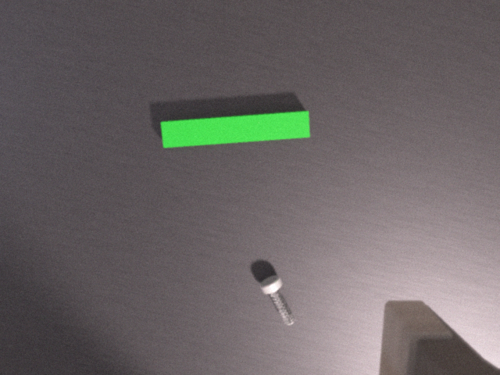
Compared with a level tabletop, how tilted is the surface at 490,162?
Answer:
0 degrees
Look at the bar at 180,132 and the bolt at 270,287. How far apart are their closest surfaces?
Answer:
96 mm
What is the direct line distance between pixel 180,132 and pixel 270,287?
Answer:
121 mm
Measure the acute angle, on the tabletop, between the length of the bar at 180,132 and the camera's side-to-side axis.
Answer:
4 degrees
